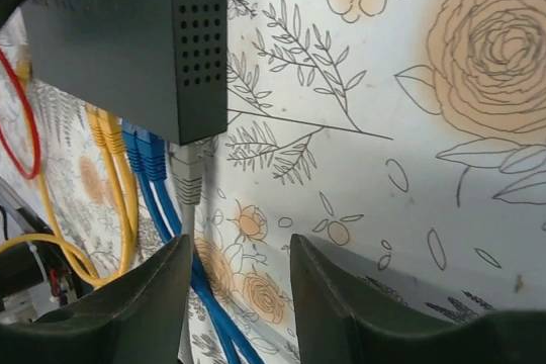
Prompt: Need to know: does aligning with the grey plug at (186, 174) require a leftward move of the jaws? Reply YES or NO.
Response: YES.

Prompt: Depth reading at the grey plug at (186, 174), in mm?
Response: The depth is 172mm.

